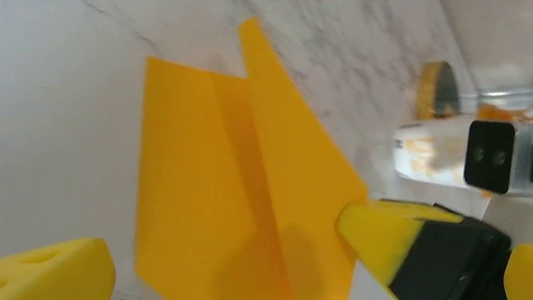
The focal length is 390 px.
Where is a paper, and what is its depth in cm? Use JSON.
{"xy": [247, 186], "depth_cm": 21.8}
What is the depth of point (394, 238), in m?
0.185
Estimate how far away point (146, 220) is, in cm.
18.0
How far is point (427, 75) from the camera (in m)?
0.515
